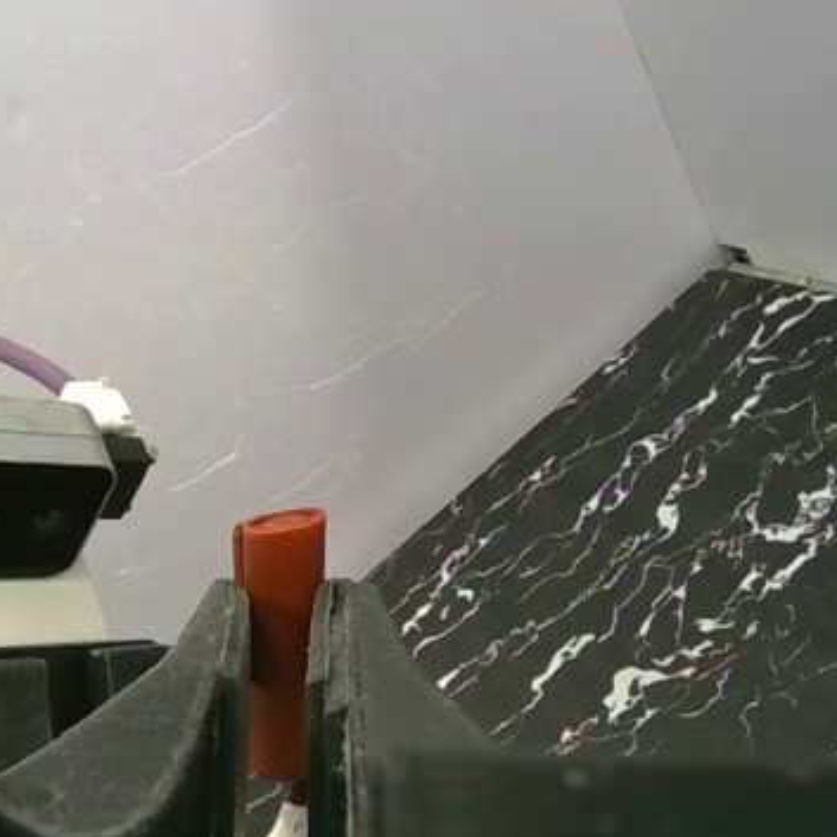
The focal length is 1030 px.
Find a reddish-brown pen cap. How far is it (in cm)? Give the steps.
Position in the image: (283, 541)
Edges: (278, 513), (278, 778)
Apparent size = 778 − 513 = 265 px
True size ≈ 3.6 cm
Depth = focal length × true size / apparent size = 1030 × 3.6 / 265 = 14.0 cm
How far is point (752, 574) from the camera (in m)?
0.62
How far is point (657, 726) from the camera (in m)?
0.58
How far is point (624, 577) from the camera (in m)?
0.68
